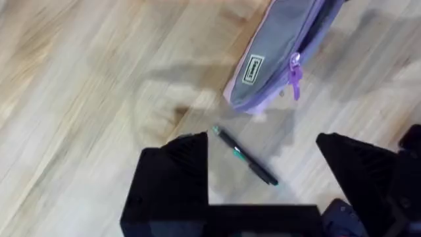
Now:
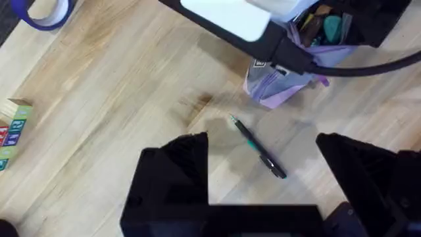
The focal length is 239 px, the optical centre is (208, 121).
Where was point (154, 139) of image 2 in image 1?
[128, 161]
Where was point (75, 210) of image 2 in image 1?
out of view
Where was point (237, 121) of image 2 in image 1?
[220, 131]
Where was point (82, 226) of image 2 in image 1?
out of view
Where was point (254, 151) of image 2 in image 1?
[242, 160]
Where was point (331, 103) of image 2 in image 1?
[316, 100]
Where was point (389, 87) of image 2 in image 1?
[371, 78]
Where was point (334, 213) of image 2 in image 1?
[328, 211]
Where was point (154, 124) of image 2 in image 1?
[124, 145]
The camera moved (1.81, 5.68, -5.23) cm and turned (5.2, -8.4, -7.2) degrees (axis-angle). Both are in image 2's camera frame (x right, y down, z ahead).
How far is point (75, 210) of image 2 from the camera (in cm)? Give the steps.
In image 1: out of view, so can't triangulate
Estimated depth ≈ 48.0 cm
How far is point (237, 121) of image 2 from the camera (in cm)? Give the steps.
In image 1: (220, 131)
Lens distortion: small
Corrected for the turn = (220, 131) rotated by (-5.2, 8.4, 7.2) degrees = (253, 157)
Disparity in y = 157 - 121 = 36 px
Pixels from centre = 157 - 121 = 36 px
Depth = (focal length · move down - pixels from centre · move ahead) / disparity = (239 · 5.68 - 36 · (-5.23)) / 36 = (1357.52 - (-188.28)) / 36 = 1545.8 / 36 = 42.9 cm
